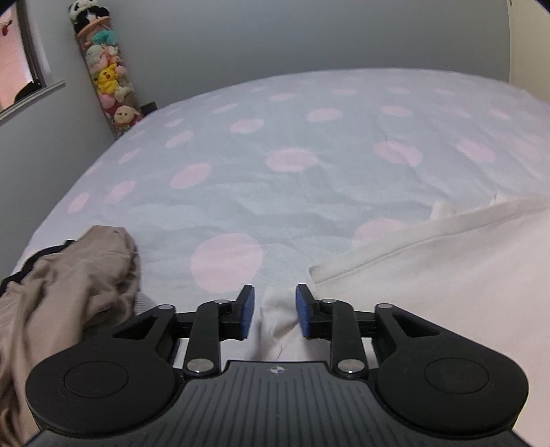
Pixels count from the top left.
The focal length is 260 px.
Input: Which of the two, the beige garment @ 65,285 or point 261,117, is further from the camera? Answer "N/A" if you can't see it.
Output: I'd go with point 261,117.
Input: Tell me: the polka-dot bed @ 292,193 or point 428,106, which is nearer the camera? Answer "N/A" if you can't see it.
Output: The polka-dot bed @ 292,193 is nearer the lens.
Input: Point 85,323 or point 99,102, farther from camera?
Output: Point 99,102, it's more distant.
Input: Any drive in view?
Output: No.
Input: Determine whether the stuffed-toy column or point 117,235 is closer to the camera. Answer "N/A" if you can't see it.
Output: Looks like point 117,235.
